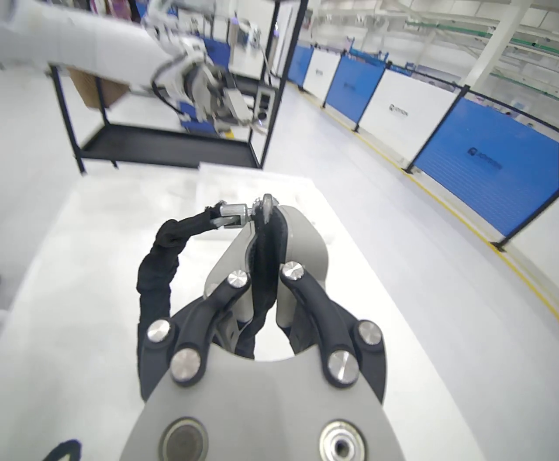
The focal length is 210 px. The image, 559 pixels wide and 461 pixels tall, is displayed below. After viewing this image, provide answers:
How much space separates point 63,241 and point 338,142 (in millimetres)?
3368

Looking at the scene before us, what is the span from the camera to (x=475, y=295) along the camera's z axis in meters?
1.417

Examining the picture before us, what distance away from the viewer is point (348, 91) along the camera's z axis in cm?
374.9

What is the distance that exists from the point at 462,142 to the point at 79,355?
10.945 feet

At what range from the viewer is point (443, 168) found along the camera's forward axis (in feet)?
8.049

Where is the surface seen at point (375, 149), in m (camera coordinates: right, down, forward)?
(1.705, -1.142, 3.250)

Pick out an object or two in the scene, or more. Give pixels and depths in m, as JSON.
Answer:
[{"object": "black rack", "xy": [100, 144], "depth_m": 0.856}]

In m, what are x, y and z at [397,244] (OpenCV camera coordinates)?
(1.038, 0.187, 1.645)

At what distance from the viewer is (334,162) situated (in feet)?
8.404

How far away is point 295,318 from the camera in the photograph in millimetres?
84

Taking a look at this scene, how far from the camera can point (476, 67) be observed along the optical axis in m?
2.200

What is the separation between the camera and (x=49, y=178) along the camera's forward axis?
4.241ft

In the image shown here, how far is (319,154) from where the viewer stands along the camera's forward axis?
2.603m

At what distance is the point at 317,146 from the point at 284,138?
1.514ft

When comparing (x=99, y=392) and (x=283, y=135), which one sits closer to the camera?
(x=99, y=392)

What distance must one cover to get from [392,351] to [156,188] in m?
0.550

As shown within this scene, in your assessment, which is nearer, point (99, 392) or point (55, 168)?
point (99, 392)
